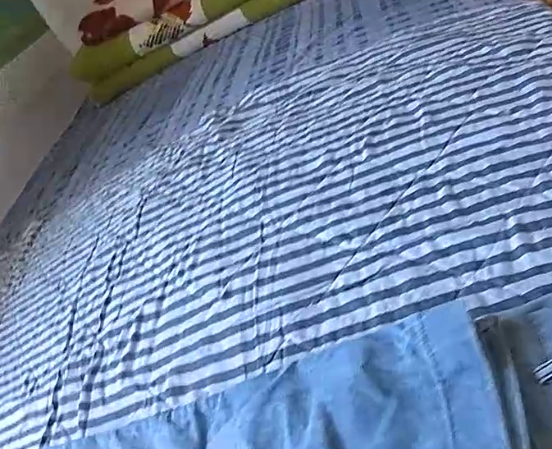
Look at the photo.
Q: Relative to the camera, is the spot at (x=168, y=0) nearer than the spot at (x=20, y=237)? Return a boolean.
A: False
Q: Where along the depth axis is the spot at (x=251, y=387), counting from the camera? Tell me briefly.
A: Roughly 35.8 cm from the viewpoint.
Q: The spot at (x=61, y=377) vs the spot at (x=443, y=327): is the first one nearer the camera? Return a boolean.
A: False
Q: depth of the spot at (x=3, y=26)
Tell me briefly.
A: About 158.6 cm from the camera.
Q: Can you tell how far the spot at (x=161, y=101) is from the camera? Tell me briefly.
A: Looks like 120.2 cm.
